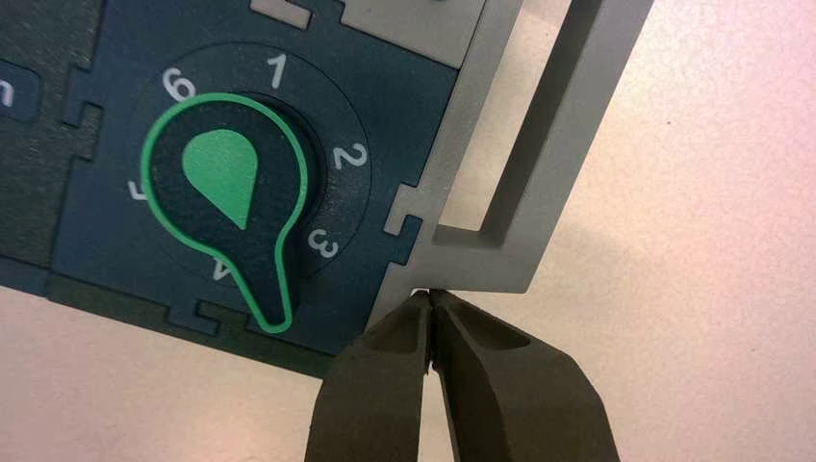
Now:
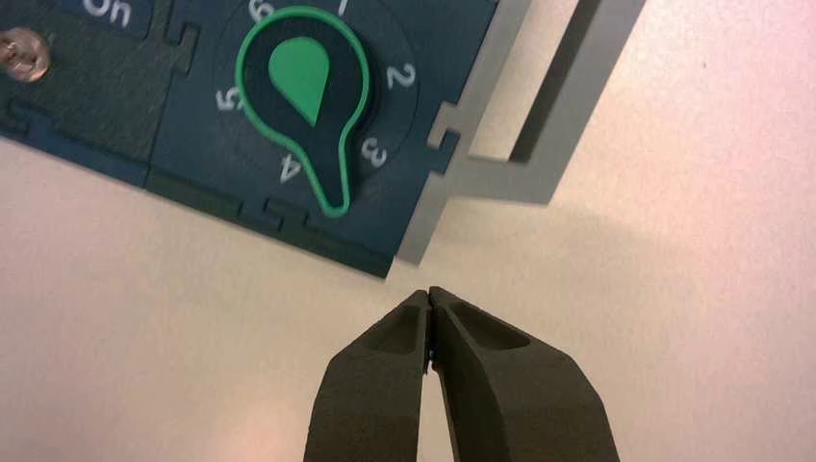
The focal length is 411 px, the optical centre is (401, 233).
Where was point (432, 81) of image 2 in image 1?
[388, 159]
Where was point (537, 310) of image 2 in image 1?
hidden
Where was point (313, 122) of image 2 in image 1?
[241, 228]
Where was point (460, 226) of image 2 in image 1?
hidden
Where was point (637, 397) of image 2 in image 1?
out of view
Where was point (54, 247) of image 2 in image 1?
out of view
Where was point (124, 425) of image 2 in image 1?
out of view
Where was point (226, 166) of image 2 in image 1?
[145, 265]
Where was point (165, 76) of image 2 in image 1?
[64, 164]
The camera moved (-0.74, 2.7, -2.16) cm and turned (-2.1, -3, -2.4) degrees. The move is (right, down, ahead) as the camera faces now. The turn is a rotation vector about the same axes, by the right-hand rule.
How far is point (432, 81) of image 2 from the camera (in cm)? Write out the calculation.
Match in image 1: (388, 159)
Lens distortion: small
Without the rotation = (388, 159) rotated by (2.1, 3, 2.4) degrees = (413, 143)
Disparity in y = 143 - 81 = 62 px
Pixels from centre = 143 - 233 = -90 px
Depth = (focal length × move down - pixels from centre × move ahead) / disparity = (411 × 2.7 - (-90) × (-2.16)) / 62 = (1109.7 - 194.4) / 62 = 915.3 / 62 = 14.8 cm
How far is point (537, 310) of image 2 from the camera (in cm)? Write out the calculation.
Match in image 1: hidden, so can't triangulate
Estimated depth ≈ 25.3 cm
